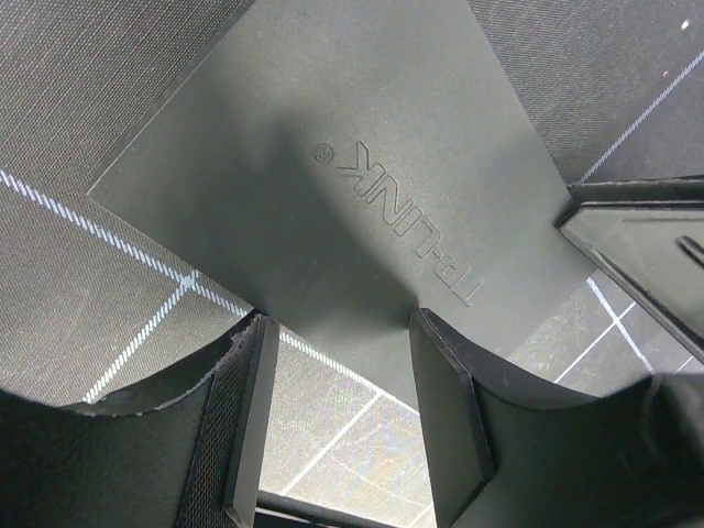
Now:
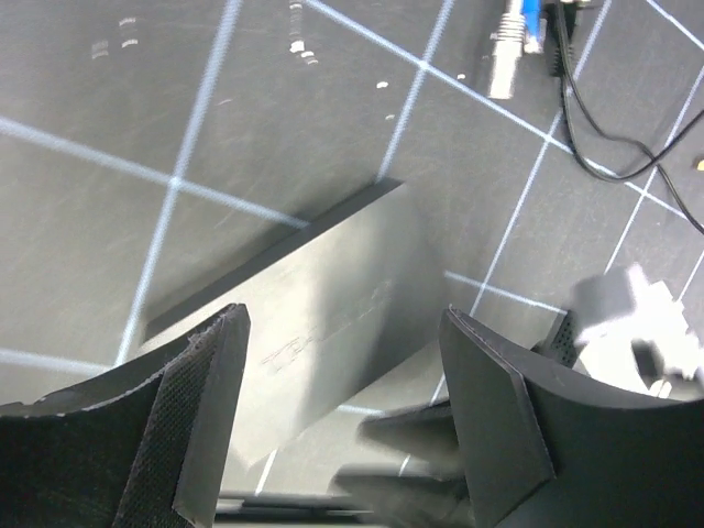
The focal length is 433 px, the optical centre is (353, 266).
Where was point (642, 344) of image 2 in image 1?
out of view
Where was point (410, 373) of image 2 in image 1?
hidden
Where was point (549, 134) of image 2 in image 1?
out of view
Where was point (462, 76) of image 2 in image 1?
out of view
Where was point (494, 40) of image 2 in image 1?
out of view
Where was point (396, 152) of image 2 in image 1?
[644, 123]
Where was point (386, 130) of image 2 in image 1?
[652, 89]
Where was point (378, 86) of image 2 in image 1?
[681, 24]
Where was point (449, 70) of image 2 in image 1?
out of view
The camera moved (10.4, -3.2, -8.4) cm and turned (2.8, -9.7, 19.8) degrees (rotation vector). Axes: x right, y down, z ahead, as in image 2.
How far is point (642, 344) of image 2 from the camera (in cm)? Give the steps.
Same point in image 1: out of view, so can't triangulate
Depth by eye ≈ 14.2 cm
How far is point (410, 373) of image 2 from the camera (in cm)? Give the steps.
Same point in image 1: hidden, so can't triangulate
Depth by eye ≈ 30.1 cm
